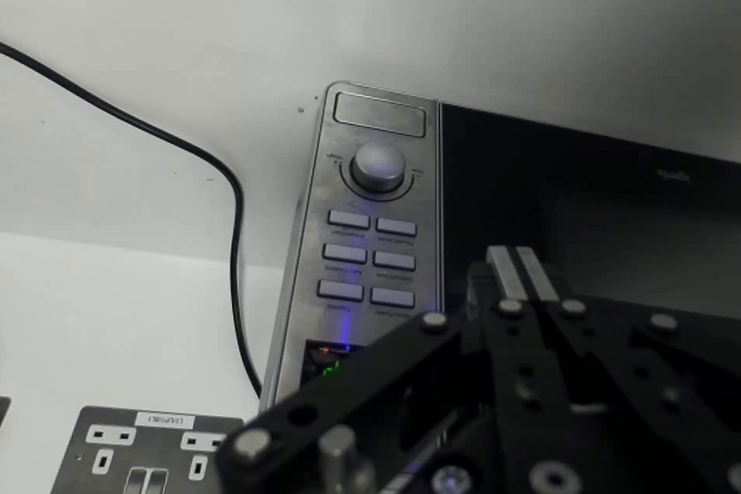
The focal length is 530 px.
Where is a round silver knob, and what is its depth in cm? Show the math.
Location: (379, 167)
Edge pixels: (352, 161), (405, 173)
Apparent size = sqrt((405 - 352)^2 + (173 - 161)^2) = 54 px
Actual size ≈ 3.1 cm
Depth = focal length * actual size / apparent size = 530 * 3.1 / 54 = 30.4 cm
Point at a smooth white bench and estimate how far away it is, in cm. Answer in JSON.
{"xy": [76, 165], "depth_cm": 45.6}
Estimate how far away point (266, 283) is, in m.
0.58
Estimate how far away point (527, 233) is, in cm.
32.1
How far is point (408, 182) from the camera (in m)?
0.32
